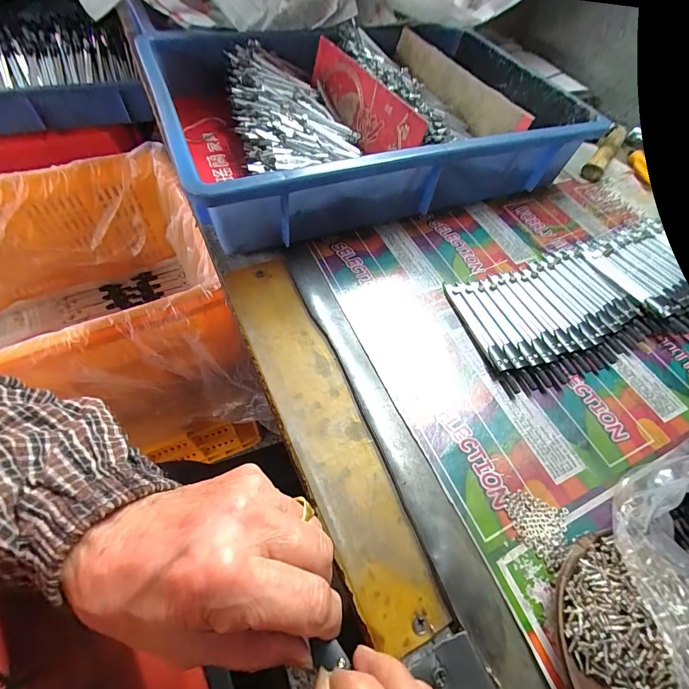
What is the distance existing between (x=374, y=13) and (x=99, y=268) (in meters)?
0.621

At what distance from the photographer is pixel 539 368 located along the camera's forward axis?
27.6cm

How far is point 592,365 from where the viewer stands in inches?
11.23

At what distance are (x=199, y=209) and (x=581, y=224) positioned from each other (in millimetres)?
403

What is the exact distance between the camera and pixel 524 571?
20.5cm

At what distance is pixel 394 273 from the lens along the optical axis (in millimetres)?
326

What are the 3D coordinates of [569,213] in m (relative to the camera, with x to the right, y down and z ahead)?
(0.258, -0.150, 0.402)

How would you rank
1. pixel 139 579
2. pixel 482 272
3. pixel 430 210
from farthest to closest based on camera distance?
pixel 430 210 > pixel 482 272 > pixel 139 579

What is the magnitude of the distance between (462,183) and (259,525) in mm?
356

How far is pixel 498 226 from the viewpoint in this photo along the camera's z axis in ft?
1.235

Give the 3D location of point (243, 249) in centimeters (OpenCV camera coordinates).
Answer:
(-9.3, -8.8, 32.3)

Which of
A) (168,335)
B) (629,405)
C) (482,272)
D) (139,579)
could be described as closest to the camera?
(139,579)

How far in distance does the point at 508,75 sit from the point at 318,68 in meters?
0.233

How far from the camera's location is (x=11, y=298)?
651mm

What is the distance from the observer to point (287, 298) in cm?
29.6

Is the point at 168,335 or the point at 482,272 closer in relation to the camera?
the point at 482,272

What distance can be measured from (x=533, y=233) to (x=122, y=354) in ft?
1.760

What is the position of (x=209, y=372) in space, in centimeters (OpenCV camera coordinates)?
(-20.8, 4.3, 54.0)

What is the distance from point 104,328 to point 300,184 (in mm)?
300

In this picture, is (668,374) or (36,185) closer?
(668,374)

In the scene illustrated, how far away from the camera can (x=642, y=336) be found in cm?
30.7

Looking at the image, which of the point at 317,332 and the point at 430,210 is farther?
the point at 430,210

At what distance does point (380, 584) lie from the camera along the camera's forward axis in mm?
197
